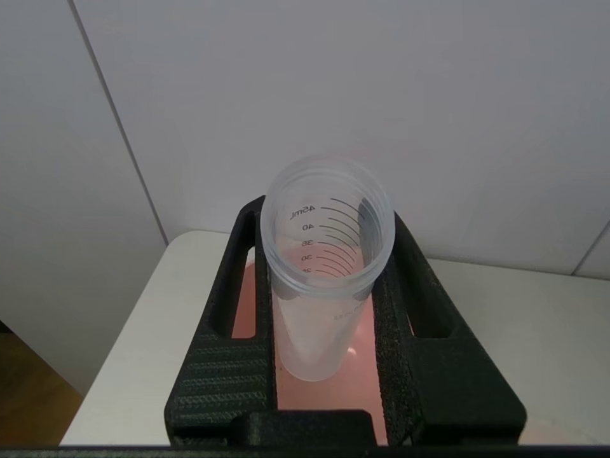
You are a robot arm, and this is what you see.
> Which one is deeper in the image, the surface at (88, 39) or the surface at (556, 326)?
surface at (556, 326)
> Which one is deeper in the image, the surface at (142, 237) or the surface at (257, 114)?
surface at (142, 237)
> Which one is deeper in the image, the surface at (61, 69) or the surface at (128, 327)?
surface at (128, 327)
